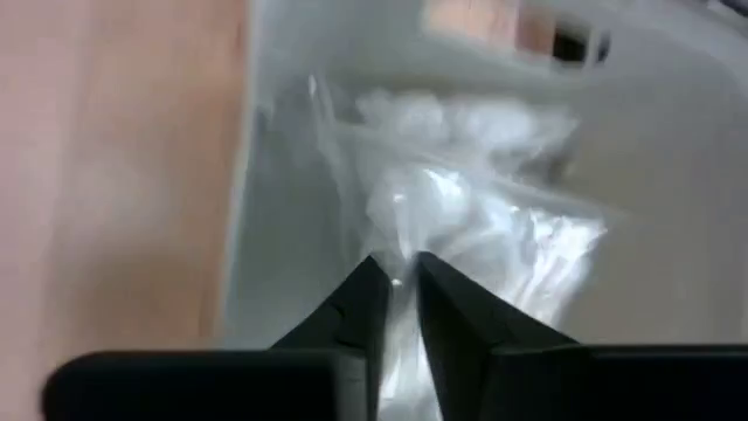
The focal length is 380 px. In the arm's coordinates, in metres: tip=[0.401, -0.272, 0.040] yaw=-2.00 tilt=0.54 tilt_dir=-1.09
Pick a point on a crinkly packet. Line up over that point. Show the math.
Crinkly packet: pixel (469, 222)
Spot straight below the gripper: (360, 262)
Error right in the picture ≈ 0.029 m
Error up in the picture ≈ 0.016 m
Picture right, in the arm's axes = (cos(yaw), sin(yaw)) = (cos(-2.00), sin(-2.00)) = (-0.416, -0.909)
Picture up, in the arm's axes = (-sin(yaw), cos(yaw)) = (0.909, -0.416)
Move = error right * picture right + error up * picture up = 0.029 * (-0.416, -0.909) + 0.016 * (0.909, -0.416) = (0.002, -0.033) m
Target = tip + move = (0.401, -0.272) + (0.002, -0.033) = (0.403, -0.305) m
Length of the move = sqrt(0.002^2 + (-0.033)^2) = 0.033 m
Lined up to begin with (within 0.02 m)? 0.033 >= 0.02, so no
